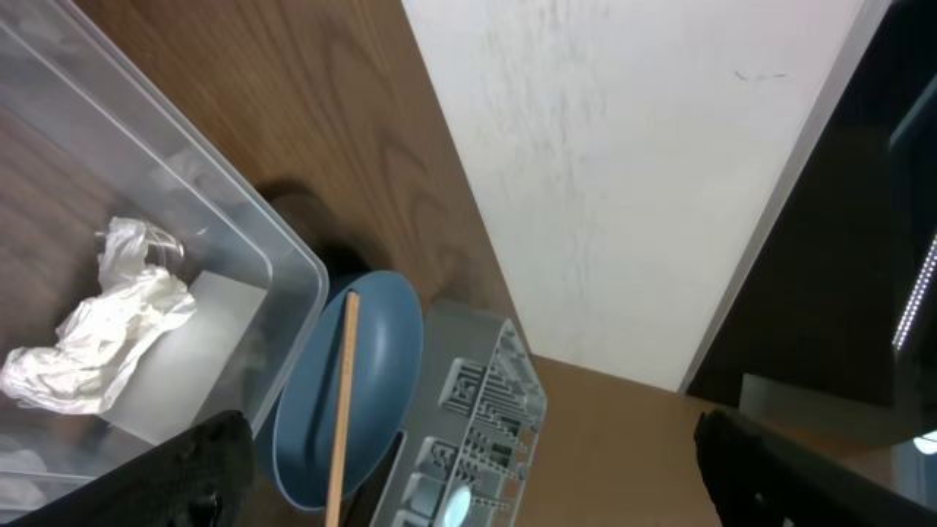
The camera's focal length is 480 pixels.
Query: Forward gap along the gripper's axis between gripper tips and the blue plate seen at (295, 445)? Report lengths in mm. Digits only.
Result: 225
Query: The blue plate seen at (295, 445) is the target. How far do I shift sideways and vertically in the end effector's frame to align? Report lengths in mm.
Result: left by 152 / down by 247
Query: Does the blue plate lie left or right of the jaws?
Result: left
